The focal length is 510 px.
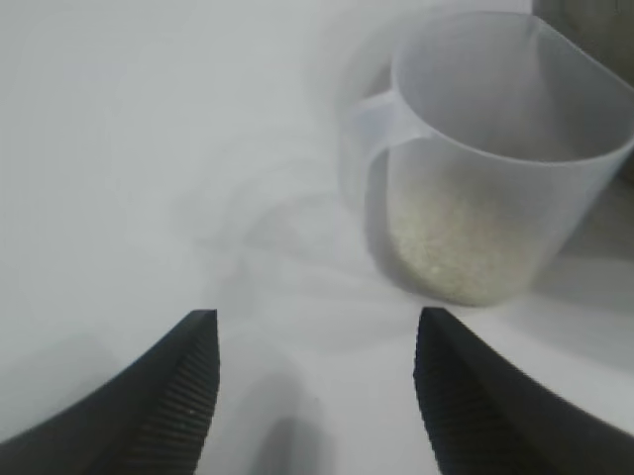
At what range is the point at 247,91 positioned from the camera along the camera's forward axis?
277 mm

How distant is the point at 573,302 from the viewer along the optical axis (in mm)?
195

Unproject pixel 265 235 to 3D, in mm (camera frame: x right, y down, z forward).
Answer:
(-24, 4, 216)

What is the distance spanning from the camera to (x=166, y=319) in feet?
0.632

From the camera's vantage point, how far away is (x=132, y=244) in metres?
0.214

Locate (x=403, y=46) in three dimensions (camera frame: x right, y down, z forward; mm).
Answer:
(47, -104, 299)

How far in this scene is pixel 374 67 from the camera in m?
0.288

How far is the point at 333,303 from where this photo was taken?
0.640ft

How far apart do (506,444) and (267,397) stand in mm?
114

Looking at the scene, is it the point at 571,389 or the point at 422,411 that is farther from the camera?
the point at 571,389

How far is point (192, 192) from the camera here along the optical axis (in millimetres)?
232

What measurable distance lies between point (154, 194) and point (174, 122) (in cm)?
4.9

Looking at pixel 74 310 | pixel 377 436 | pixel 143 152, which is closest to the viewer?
pixel 377 436

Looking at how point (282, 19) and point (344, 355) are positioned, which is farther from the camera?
point (282, 19)

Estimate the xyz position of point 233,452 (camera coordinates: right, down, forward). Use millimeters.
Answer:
(-28, 72, 163)

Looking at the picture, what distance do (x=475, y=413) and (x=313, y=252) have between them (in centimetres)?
12.9

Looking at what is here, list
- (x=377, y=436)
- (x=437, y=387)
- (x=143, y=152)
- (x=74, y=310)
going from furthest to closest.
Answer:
(x=143, y=152)
(x=74, y=310)
(x=377, y=436)
(x=437, y=387)

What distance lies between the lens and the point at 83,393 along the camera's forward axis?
0.576ft

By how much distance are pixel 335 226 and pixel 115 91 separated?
15.0 cm

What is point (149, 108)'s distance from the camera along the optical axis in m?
0.269

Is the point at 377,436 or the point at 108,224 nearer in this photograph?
the point at 377,436

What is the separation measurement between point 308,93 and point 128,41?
12.0cm

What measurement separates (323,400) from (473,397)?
9.4cm
